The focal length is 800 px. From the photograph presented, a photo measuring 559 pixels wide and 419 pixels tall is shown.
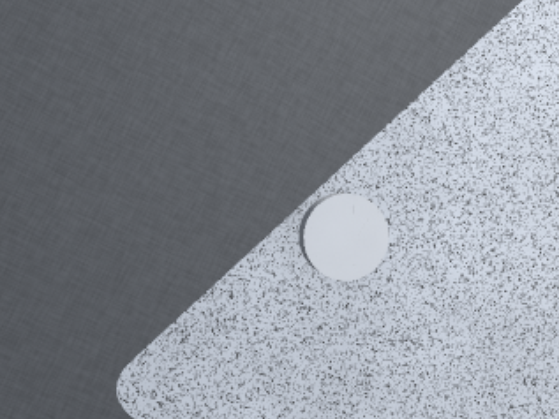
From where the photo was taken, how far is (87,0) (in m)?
1.044

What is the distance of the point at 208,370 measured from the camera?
368 millimetres

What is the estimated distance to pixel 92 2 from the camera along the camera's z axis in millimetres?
1045

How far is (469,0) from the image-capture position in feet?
3.671

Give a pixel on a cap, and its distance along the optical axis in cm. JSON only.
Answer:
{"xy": [342, 236], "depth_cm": 36.0}

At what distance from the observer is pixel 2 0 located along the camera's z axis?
40.51 inches

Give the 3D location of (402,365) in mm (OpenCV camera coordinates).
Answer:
(59, 74, 381)

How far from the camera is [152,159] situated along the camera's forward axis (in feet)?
3.492

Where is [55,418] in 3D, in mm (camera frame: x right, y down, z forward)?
(-284, 265, 1061)

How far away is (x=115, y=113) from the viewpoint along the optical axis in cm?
105.5

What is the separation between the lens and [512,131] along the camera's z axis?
38.4 cm
